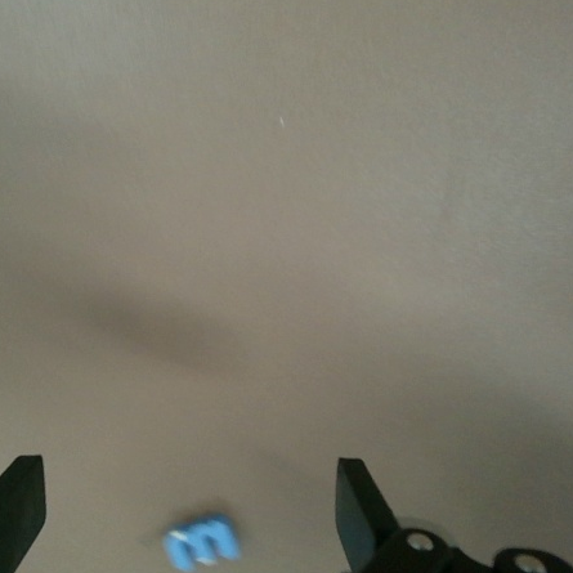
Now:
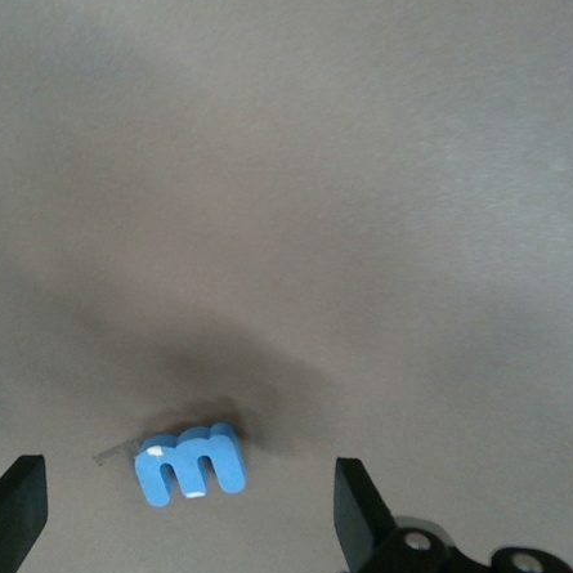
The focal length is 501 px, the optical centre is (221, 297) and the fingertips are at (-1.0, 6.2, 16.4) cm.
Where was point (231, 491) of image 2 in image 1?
[229, 558]
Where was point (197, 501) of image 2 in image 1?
[211, 568]
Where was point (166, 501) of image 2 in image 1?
[187, 567]
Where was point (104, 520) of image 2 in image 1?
out of view
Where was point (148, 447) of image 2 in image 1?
[169, 531]
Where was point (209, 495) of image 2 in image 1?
[218, 562]
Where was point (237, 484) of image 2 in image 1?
[233, 553]
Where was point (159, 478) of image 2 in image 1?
[179, 550]
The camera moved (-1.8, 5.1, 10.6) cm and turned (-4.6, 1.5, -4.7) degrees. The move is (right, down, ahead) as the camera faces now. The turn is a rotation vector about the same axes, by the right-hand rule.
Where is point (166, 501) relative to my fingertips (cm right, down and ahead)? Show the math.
In image 1: (187, 567)
Lens distortion: small, but there's too little parallax to triangulate reliably
Depth ≈ 17.7 cm
Right of the camera = (x − centre x) × depth ÷ focal length = (166 − 221) × 17.7 ÷ 501 = -1.9 cm
Down from the camera = (y − centre y) × depth ÷ focal length = (501 − 297) × 17.7 ÷ 501 = 7.2 cm
Offset = (right, down, depth) − fingertips = (-1.9, 7.2, 17.7) − (-1.0, 6.2, 16.4) = (-0.9, 1.0, 1.3) cm
Is that point where the fingertips would close? maybe
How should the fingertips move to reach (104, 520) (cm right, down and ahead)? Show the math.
In image 1: out of view, so can't triangulate
Depth ≈ 19.0 cm
Right of the camera = (x − centre x) × depth ÷ focal length = (104 − 221) × 19.0 ÷ 501 = -4.4 cm
Down from the camera = (y − centre y) × depth ÷ focal length = (520 − 297) × 19.0 ÷ 501 = 8.5 cm
Offset = (right, down, depth) − fingertips = (-4.4, 8.5, 19.0) − (-1.0, 6.2, 16.4) = (-3.4, 2.3, 2.6) cm
Is that point where the fingertips would close? no
